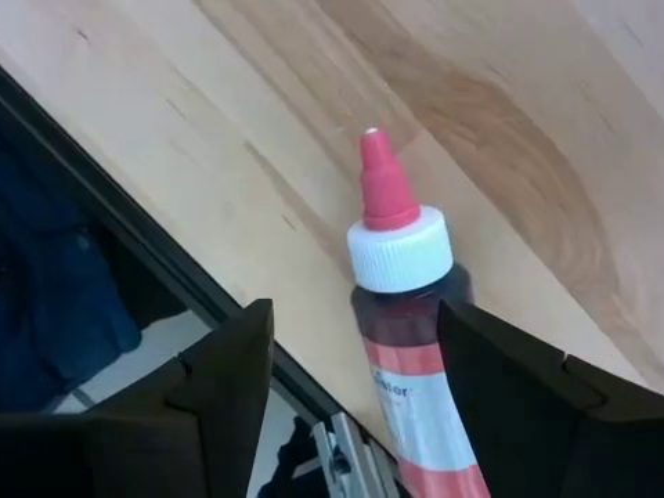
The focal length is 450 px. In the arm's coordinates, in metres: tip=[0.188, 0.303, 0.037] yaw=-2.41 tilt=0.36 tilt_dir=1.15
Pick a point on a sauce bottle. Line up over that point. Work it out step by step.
Sauce bottle: pixel (401, 299)
Spot straight below the gripper: (380, 290)
Offset right in the image ≈ 0.006 m
Offset up in the image ≈ -0.001 m
Image right, in the arm's axes = (cos(yaw), sin(yaw)) = (cos(-2.41), sin(-2.41)) = (-0.744, -0.668)
Image up, in the arm's axes = (-sin(yaw), cos(yaw)) = (0.668, -0.744)
Move = offset right × image right + offset up × image up = 0.006 × (-0.744, -0.668) + (-0.001) × (0.668, -0.744) = (-0.005, -0.003) m
Target = tip + move = (0.188, 0.303) + (-0.005, -0.003) = (0.183, 0.300) m
Distance to move = √((-0.005)² + (-0.003)²) = 0.006 m
Lined up to begin with (within 0.02 m)? 0.006 < 0.02, so yes
